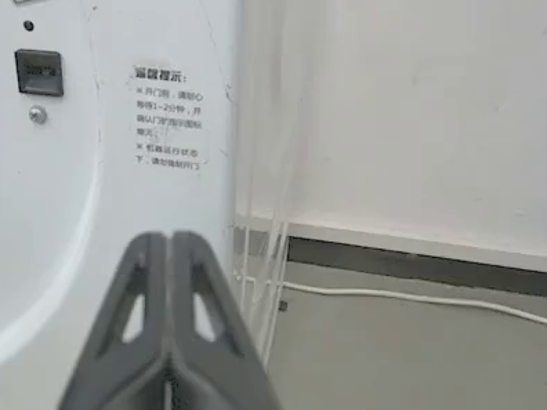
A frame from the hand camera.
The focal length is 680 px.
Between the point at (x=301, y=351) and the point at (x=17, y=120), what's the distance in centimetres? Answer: 58.3
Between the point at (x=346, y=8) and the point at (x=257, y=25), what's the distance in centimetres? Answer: 52.2
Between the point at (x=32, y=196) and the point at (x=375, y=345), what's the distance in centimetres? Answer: 59.4
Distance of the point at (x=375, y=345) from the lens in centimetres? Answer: 85.7
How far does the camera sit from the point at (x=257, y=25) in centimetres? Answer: 29.2
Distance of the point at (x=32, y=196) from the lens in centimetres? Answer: 34.7
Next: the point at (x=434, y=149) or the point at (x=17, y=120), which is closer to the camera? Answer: point at (x=17, y=120)
